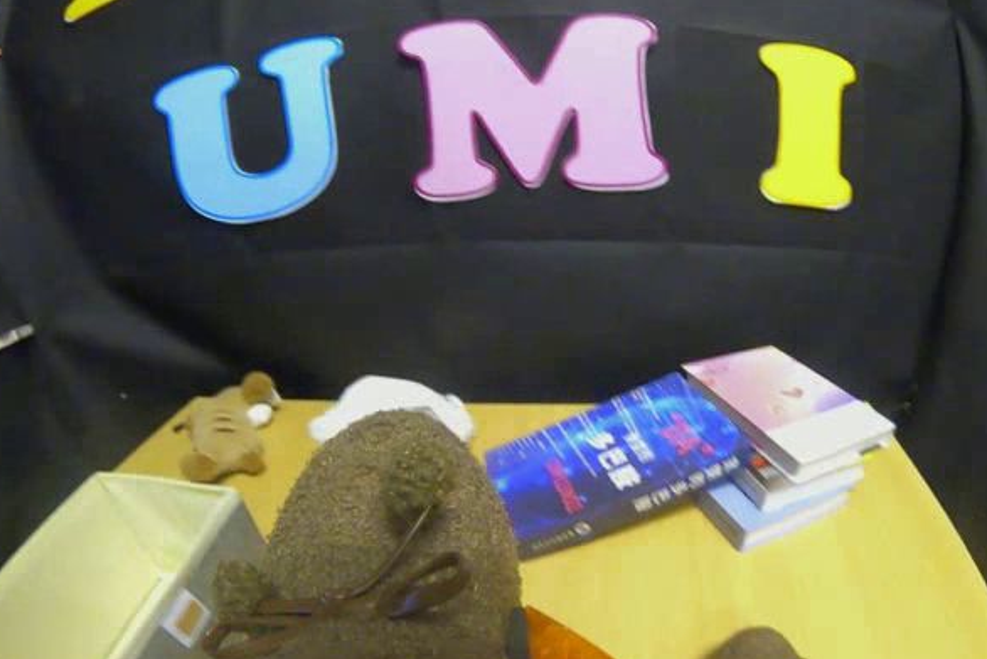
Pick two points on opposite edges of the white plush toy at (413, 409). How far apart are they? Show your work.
Physical size ≈ 16.3 cm
Endpoints: (330, 409), (464, 409)
Size in pixels = 464 − 330 = 134 px
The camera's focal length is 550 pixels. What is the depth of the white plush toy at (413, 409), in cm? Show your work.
Distance from the camera = focal length × physical size / size in pixels = 550 × 16.3 / 134 = 66.9 cm
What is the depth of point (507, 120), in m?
0.690
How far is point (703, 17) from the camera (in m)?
0.571
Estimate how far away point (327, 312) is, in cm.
89.1
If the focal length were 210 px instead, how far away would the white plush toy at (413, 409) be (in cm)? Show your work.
Distance from the camera = focal length × physical size / size in pixels = 210 × 16.3 / 134 = 25.5 cm
